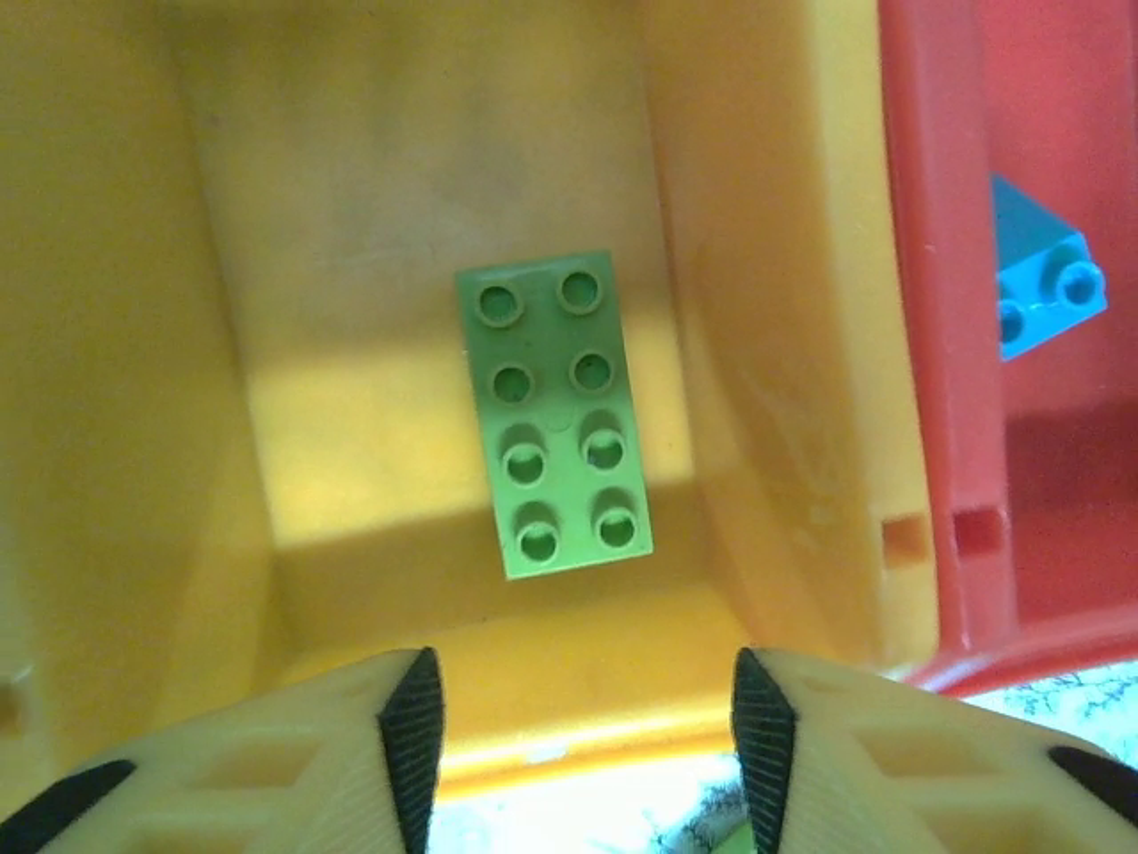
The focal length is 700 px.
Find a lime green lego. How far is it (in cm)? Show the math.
Position in the image: (539, 319)
Endpoints: (532, 261), (577, 566)
Size in the image = √((577 − 532)² + (566 − 261)²) = 308 px
Physical size ≈ 6.2 cm
Depth = focal length × physical size / size in the image = 700 × 6.2 / 308 = 14.1 cm
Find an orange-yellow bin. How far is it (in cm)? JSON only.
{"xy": [255, 187], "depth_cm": 14.7}
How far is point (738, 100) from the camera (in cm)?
10.7
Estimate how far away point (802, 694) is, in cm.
7.4
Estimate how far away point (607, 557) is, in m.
0.143
